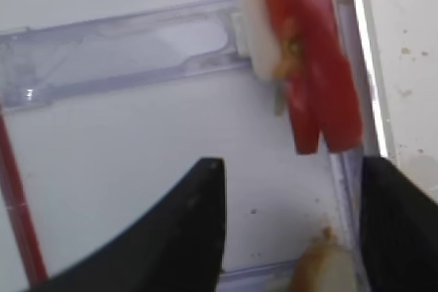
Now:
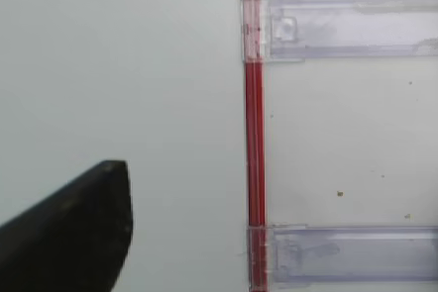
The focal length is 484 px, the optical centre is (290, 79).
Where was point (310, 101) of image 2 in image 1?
[71, 151]
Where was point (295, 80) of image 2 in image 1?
[46, 129]
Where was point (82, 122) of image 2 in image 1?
out of view
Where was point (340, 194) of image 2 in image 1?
hidden
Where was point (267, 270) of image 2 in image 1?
out of view
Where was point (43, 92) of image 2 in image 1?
out of view
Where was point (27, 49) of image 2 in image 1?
out of view
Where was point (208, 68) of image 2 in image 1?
out of view
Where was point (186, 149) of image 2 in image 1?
out of view
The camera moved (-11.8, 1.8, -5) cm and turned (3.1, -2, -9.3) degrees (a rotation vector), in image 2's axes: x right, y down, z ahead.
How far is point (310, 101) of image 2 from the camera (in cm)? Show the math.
Match in image 1: (71, 151)
Lens distortion: small
Without the rotation = (71, 151) rotated by (-3.1, 2, 9.3) degrees = (79, 142)
Shift in x = 79 - 310 = -231 px
Pixels from centre = 79 - 290 = -211 px
Depth = (focal length × move right - pixels from centre × move ahead) / shift = (484 × (-11.8) - (-211) × (-5)) / (-231) = (-5711.2 - 1055) / (-231) = -6766.2 / (-231) = 29.3 cm
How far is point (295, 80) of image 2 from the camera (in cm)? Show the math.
Match in image 1: (46, 129)
Lens distortion: small
Without the rotation = (46, 129) rotated by (-3.1, 2, 9.3) degrees = (59, 116)
Shift in x = 59 - 295 = -236 px
Pixels from centre = 59 - 290 = -231 px
Depth = (focal length × move right - pixels from centre × move ahead) / shift = (484 × (-11.8) - (-231) × (-5)) / (-236) = (-5711.2 - 1155) / (-236) = -6866.2 / (-236) = 29.1 cm
